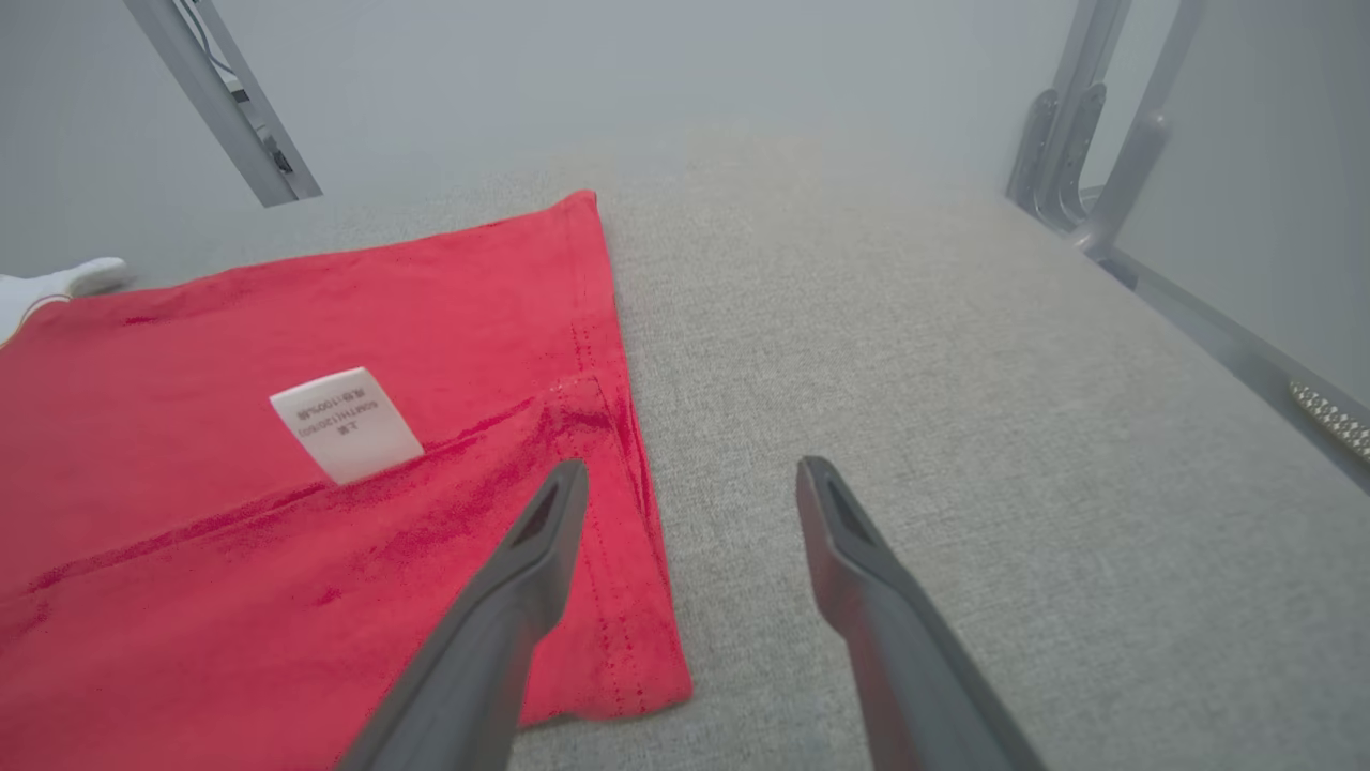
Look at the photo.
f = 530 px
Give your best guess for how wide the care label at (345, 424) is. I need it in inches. 1.0
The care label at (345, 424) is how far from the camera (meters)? 0.141
